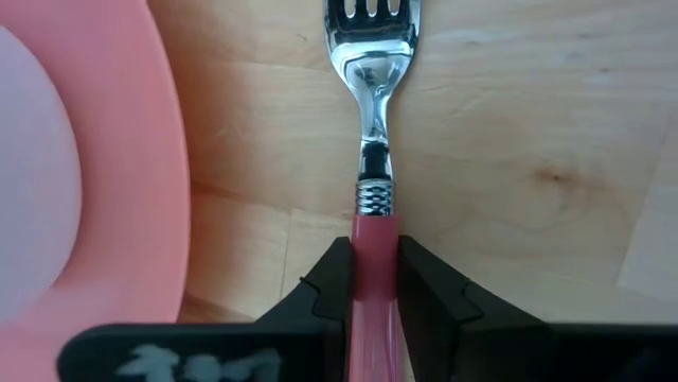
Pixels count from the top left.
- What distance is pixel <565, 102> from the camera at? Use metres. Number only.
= 0.081
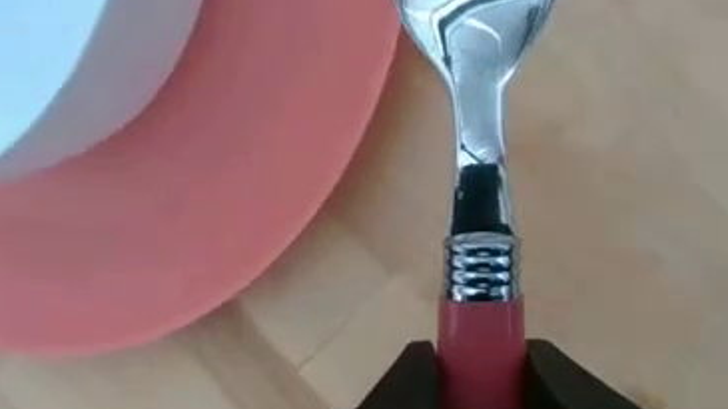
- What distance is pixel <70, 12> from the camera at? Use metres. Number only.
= 0.152
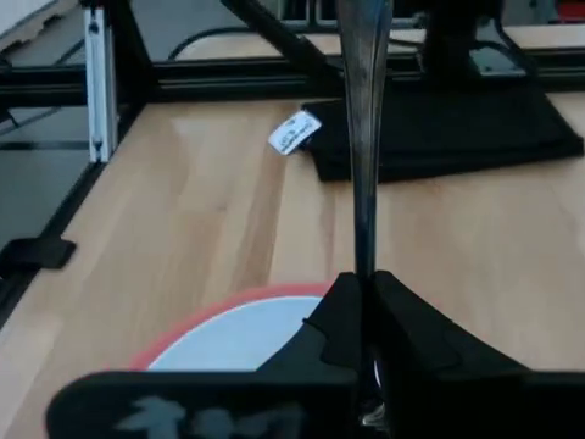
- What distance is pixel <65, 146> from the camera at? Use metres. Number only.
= 0.444
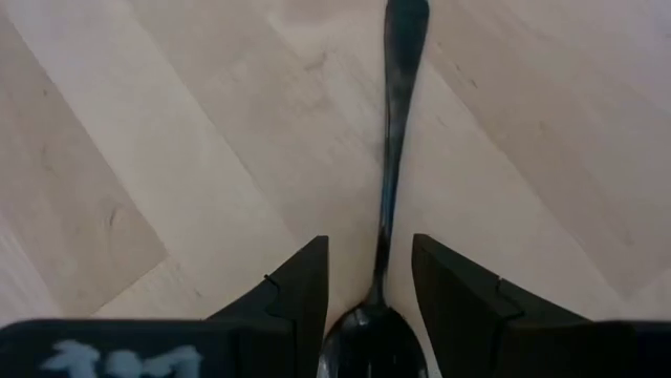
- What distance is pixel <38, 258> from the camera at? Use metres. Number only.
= 0.141
